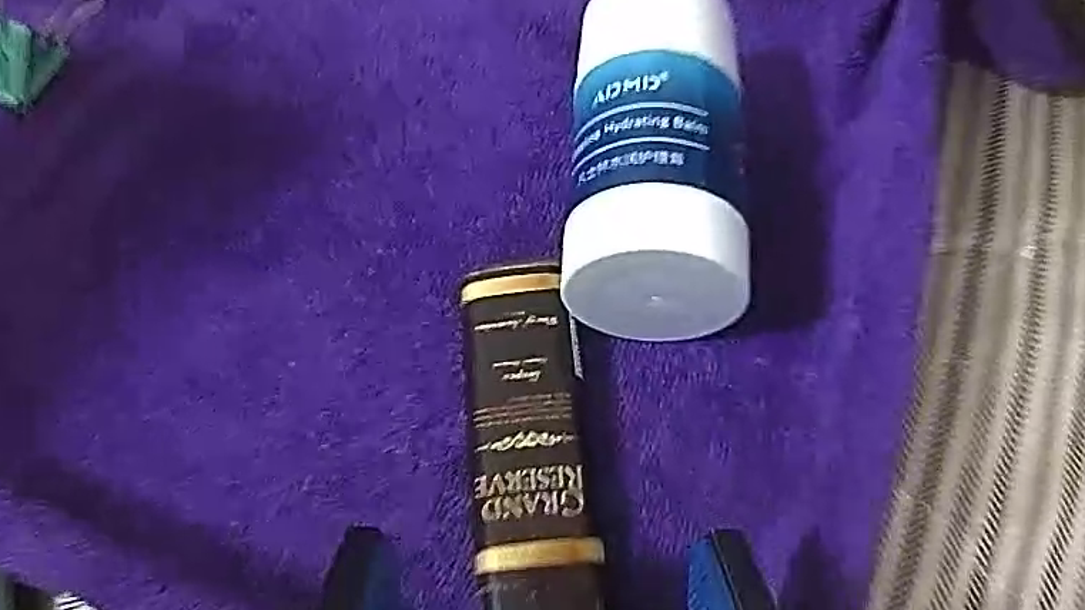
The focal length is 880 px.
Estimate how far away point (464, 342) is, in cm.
17.5
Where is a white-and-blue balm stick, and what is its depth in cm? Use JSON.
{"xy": [656, 158], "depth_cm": 15.8}
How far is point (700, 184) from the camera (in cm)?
15.5
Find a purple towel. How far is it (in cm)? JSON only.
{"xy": [243, 244], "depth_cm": 20.1}
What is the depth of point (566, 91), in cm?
21.3
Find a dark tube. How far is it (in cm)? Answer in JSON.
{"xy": [535, 465], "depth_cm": 15.9}
